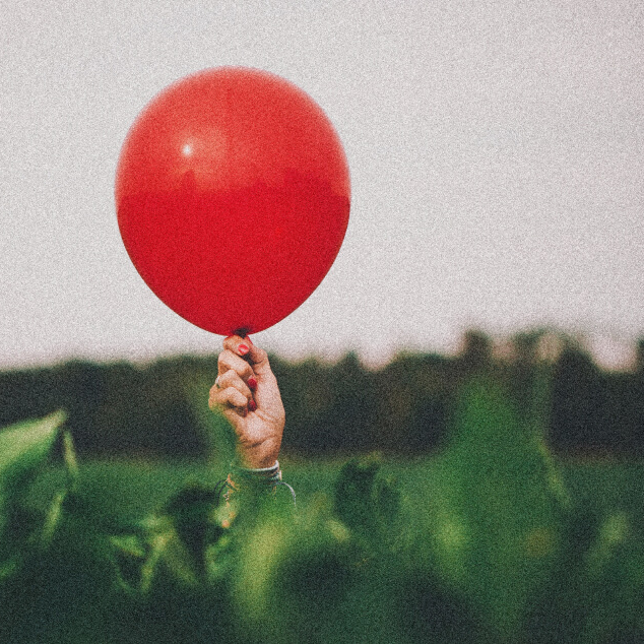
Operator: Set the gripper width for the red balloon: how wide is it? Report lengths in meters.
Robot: approx. 0.246m
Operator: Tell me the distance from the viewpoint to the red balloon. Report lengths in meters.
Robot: approx. 1.007m
